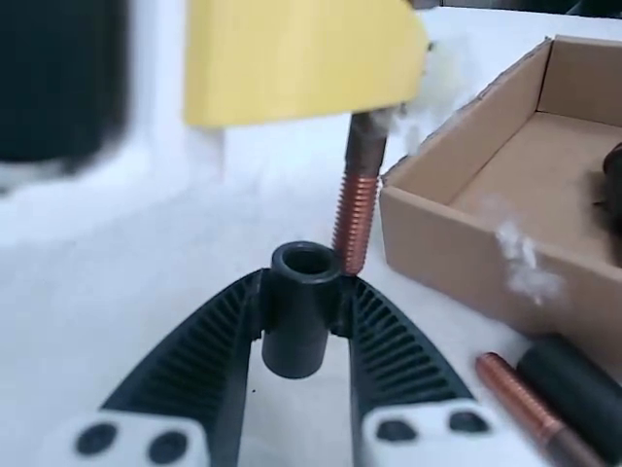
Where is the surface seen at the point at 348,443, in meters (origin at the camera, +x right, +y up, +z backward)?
(0.008, -0.064, -0.135)

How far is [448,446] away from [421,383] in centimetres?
1.6

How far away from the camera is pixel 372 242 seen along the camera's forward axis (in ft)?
0.672

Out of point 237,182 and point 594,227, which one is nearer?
point 594,227

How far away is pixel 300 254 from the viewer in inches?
4.95

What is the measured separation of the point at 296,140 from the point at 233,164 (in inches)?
1.82

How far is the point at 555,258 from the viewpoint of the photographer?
0.123m

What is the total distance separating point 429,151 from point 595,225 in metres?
0.080

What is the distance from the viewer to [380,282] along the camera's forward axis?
0.184 meters

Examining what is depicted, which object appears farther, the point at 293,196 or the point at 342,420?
the point at 293,196

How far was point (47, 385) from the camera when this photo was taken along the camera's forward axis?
17.0 centimetres

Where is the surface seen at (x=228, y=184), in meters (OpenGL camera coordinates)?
(-0.056, 0.030, -0.267)

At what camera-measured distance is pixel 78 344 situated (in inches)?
7.25

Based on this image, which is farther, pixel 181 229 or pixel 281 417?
pixel 181 229

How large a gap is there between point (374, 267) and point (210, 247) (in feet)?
0.279

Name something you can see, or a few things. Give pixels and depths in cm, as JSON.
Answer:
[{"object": "loose sleeve", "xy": [299, 332], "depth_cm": 12.0}]

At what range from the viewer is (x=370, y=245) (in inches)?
8.01

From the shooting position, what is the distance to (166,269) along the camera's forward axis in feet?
0.700
